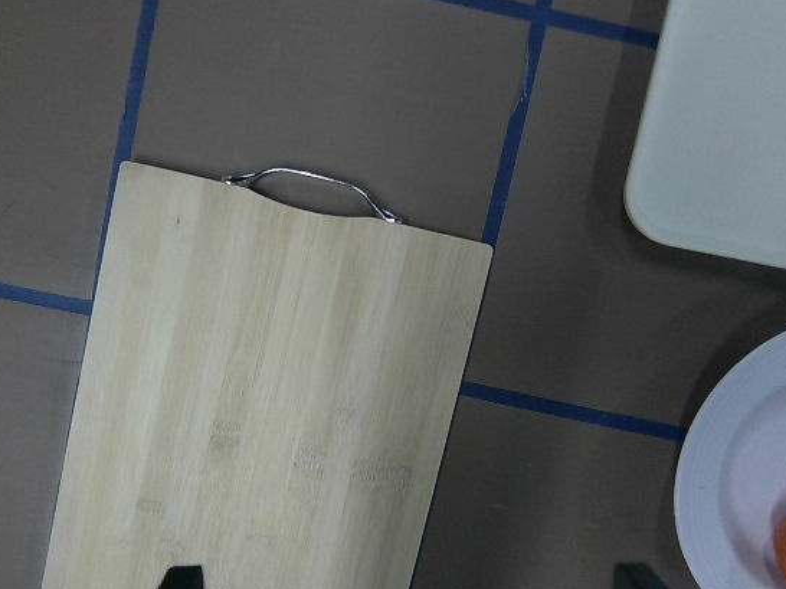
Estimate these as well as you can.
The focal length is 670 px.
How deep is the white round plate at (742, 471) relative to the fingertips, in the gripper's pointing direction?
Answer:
26.6 cm.
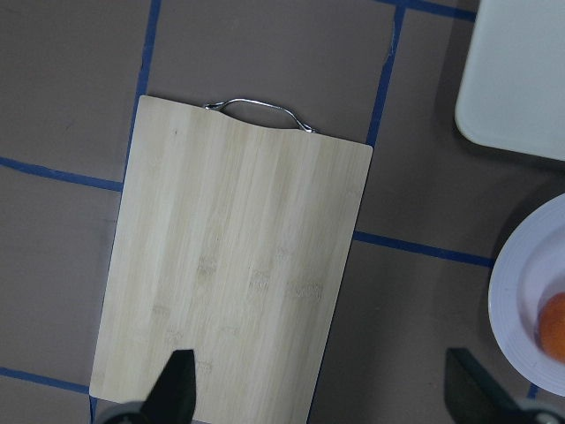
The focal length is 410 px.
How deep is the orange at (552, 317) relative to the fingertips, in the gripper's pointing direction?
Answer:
25.1 cm.
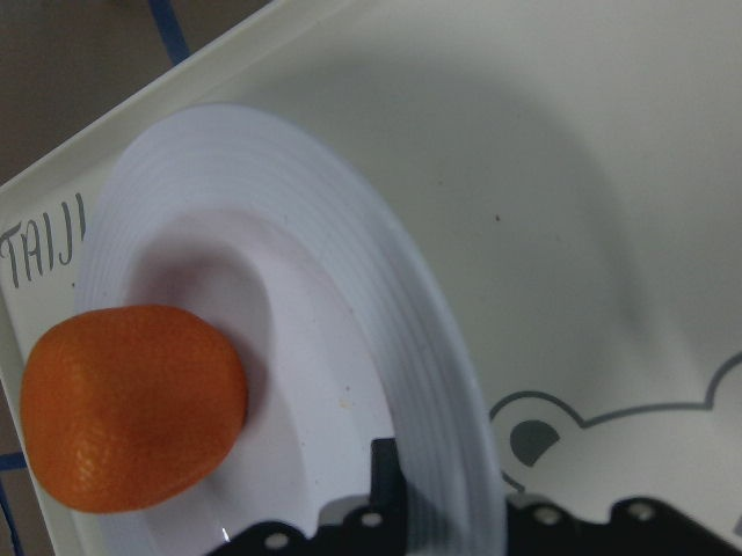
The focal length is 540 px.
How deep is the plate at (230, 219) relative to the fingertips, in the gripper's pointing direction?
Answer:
1.0 cm.
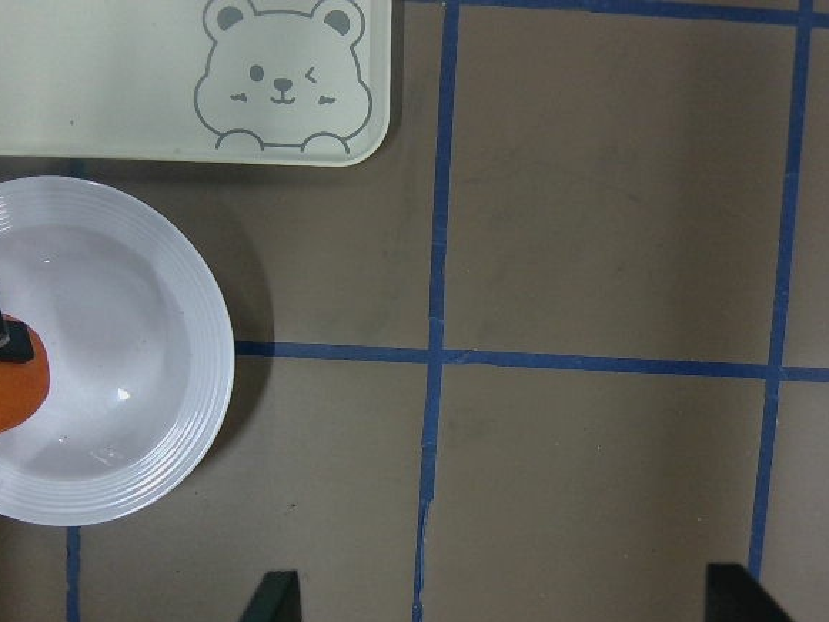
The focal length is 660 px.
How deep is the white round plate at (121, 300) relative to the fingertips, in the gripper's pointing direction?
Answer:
29.0 cm.
